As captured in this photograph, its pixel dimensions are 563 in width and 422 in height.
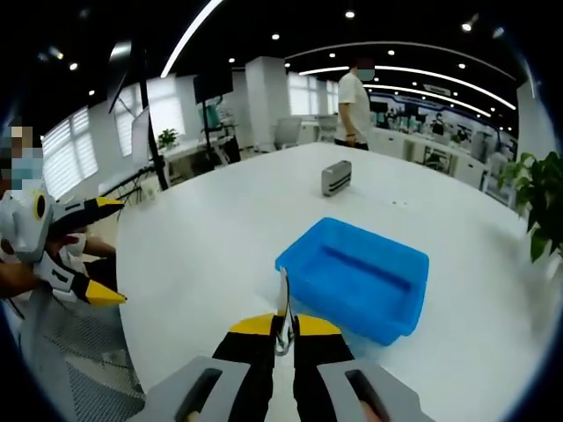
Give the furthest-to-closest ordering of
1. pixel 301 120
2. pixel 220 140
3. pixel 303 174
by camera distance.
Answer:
pixel 301 120
pixel 220 140
pixel 303 174

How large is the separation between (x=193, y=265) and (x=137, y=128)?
743 mm

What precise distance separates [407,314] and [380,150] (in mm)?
2548

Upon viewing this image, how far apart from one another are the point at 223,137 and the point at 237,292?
7.248 ft

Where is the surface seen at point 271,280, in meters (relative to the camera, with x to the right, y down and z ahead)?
(-0.017, 0.078, 0.250)

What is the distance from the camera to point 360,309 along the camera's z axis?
5.96 inches

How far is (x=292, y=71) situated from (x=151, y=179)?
5.310m

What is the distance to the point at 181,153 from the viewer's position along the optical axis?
1660mm

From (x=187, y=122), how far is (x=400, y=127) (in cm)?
525.7

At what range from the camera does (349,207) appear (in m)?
0.397

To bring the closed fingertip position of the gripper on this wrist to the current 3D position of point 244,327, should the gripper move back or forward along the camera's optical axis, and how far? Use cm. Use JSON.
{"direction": "back", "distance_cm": 4.4}

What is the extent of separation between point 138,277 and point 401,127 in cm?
553.0

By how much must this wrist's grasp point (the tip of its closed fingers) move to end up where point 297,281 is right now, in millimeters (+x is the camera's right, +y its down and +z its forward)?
(11, 0, 70)

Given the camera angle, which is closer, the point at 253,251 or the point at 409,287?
the point at 409,287

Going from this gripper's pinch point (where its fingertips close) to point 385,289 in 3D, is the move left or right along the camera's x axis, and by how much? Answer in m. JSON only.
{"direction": "right", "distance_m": 0.134}

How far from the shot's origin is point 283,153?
87.7 centimetres

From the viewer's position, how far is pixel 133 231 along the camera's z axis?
38.4 cm

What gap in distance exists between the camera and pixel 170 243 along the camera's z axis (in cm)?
33.1

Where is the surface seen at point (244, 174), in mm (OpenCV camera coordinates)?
(-141, -178, 638)

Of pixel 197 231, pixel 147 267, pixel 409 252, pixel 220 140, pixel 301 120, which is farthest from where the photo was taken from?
pixel 301 120

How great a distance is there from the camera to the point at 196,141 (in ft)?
6.946

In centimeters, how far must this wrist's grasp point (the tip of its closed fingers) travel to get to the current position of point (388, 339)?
12.3

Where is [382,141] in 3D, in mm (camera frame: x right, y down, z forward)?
(1308, -1111, 2055)

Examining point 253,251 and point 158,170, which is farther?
point 158,170

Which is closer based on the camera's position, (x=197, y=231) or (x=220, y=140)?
(x=197, y=231)

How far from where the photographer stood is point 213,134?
2.005 metres

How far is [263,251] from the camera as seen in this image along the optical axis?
30.1 centimetres
